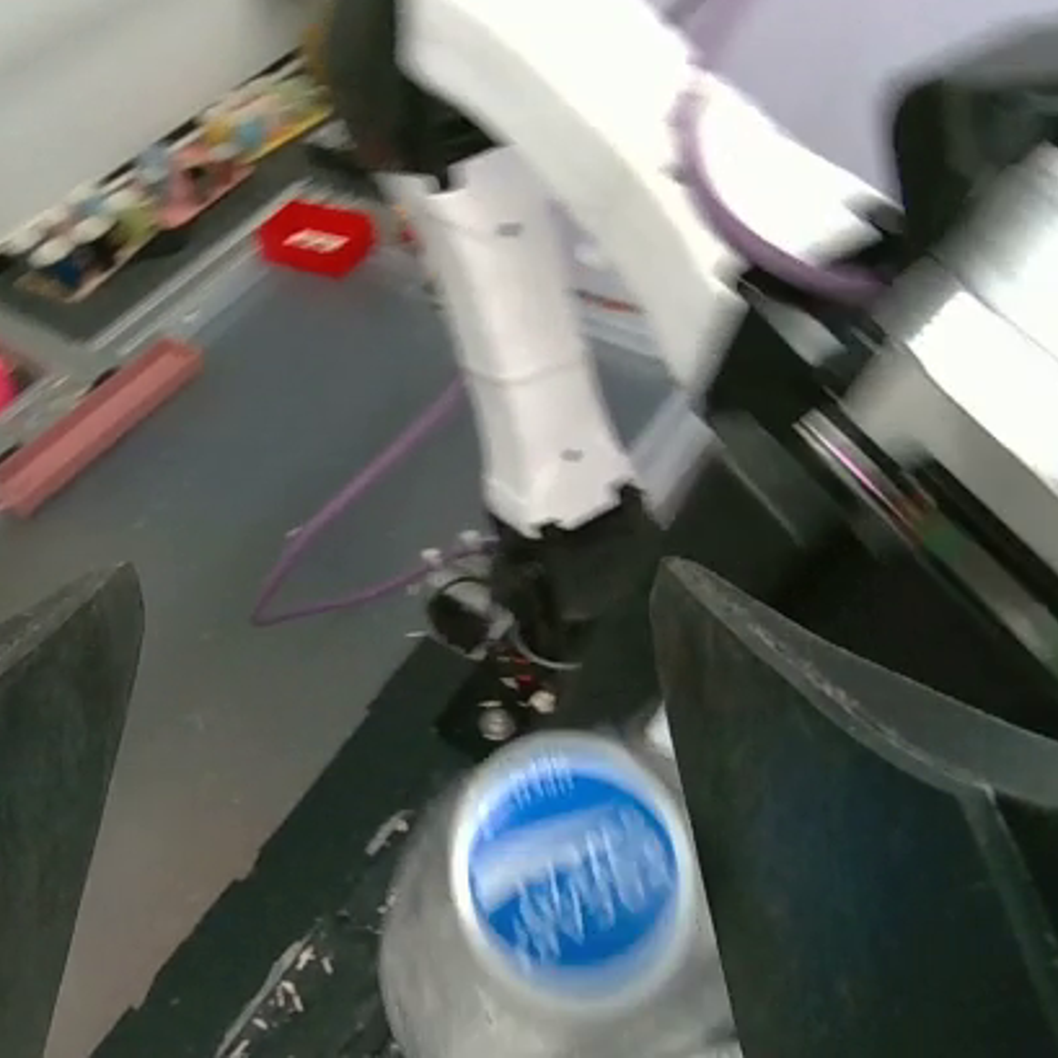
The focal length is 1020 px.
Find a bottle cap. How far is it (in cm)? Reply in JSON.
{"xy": [575, 896], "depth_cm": 11.3}
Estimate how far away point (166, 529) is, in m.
0.769
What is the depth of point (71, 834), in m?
0.119
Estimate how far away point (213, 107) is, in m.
2.757
